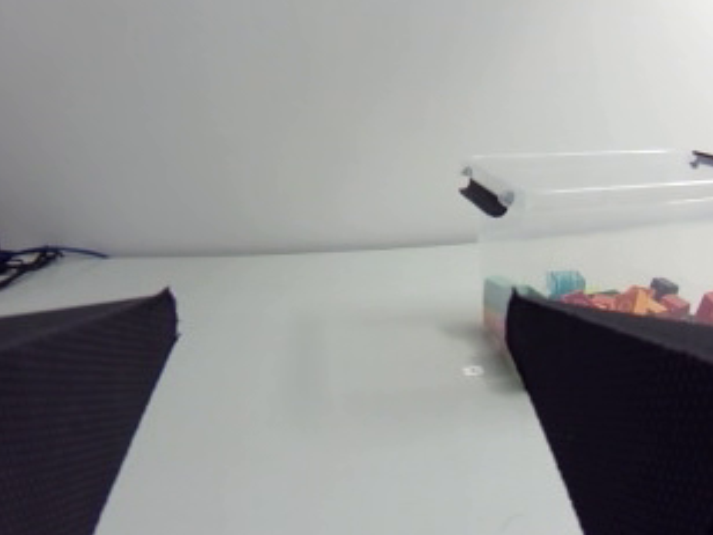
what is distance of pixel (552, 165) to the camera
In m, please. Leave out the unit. 0.517
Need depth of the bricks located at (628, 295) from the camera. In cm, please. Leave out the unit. 39.9
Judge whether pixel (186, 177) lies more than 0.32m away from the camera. Yes.
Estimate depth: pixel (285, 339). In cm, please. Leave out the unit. 53.9
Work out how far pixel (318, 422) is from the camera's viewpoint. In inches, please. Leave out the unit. 15.9
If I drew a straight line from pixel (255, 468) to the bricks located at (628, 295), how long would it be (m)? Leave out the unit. 0.321
